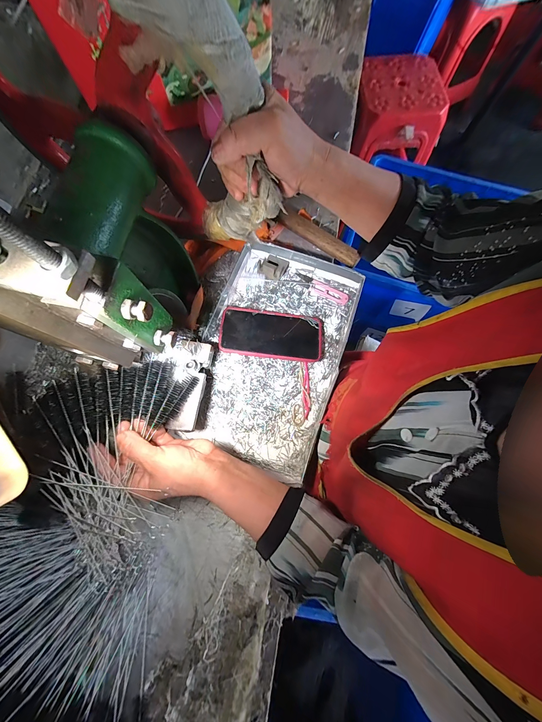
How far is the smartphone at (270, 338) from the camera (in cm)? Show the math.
Edge pixels: (220, 328), (323, 342)
True size across the line of sight ≈ 16.6 cm
Size in the image = √((323 - 220)² + (342 - 328)²) = 104 px
Focal length ≈ 260 px
Depth = focal length × true size / size in the image = 260 × 16.6 / 104 = 41.5 cm
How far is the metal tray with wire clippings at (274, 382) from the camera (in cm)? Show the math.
Edge pixels: (302, 252), (236, 456)
True size across the line of sight ≈ 34.2 cm
Size in the image = √((302 - 236)² + (456 - 252)²) = 214 px
Depth = focal length × true size / size in the image = 260 × 34.2 / 214 = 41.6 cm
